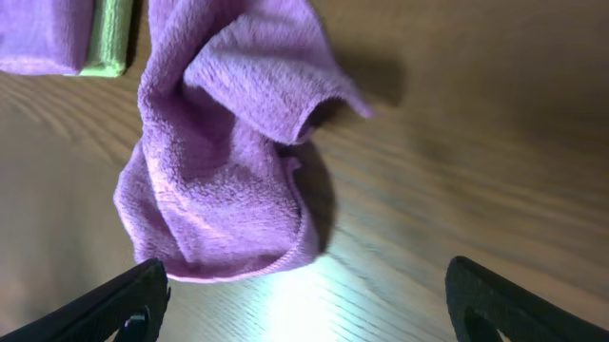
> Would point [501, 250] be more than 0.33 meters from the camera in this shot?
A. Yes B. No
B
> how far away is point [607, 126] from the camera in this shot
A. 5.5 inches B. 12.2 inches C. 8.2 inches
A
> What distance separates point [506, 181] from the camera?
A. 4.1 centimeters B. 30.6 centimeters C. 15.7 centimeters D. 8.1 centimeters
C
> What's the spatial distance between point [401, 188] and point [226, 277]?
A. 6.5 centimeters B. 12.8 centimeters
B
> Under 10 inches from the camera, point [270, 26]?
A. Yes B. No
A
